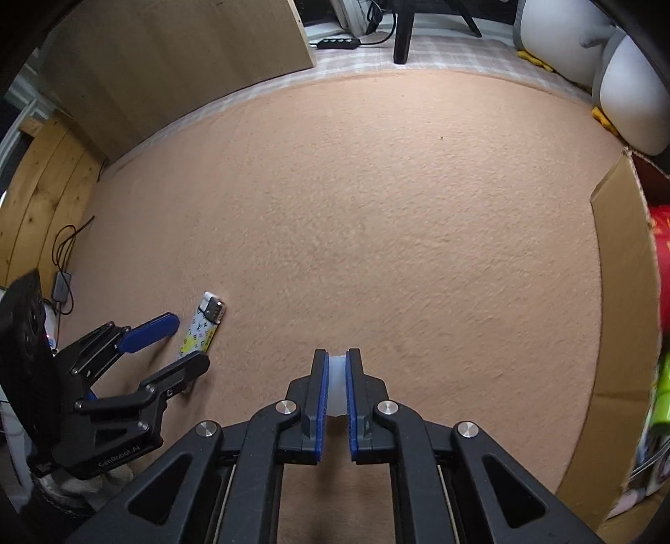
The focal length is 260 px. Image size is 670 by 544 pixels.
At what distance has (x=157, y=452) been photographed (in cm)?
17.2

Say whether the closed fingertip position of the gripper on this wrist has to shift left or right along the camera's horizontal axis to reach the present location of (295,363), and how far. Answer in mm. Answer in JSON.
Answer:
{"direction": "left", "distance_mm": 27}

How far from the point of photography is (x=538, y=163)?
139 millimetres

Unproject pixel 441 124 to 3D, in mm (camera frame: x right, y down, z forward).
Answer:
(88, -138, 169)

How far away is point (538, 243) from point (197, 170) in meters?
0.33

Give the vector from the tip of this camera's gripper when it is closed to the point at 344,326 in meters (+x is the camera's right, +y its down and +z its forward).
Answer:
(0.004, -0.015, 0.025)

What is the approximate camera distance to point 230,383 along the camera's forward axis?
166 millimetres

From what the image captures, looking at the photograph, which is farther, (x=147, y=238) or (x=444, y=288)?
(x=147, y=238)

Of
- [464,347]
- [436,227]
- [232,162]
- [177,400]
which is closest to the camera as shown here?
[464,347]

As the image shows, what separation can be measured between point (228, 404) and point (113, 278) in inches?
10.18

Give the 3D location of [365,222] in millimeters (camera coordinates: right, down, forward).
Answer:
(19, -44, 166)

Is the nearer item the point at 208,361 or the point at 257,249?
the point at 208,361

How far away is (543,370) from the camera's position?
0.11 meters

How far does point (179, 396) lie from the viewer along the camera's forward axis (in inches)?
6.98

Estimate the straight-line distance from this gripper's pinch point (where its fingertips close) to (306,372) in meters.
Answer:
0.03

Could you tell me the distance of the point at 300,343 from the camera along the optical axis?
0.16m

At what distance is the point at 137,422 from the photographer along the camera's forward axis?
9.7 cm

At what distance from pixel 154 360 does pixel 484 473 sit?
0.849ft

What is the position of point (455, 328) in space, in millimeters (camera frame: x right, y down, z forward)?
(68, 22, 135)

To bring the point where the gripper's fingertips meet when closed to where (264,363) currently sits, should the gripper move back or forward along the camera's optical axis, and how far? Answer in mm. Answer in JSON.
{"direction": "forward", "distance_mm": 34}

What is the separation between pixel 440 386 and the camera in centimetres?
13.0

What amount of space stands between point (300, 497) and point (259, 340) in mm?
115

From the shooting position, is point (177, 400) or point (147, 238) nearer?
point (177, 400)

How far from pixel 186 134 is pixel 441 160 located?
0.35m

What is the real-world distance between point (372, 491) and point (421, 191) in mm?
199

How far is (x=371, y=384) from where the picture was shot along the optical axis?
3.87 inches

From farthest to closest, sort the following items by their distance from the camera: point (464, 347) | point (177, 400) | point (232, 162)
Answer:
point (232, 162)
point (177, 400)
point (464, 347)
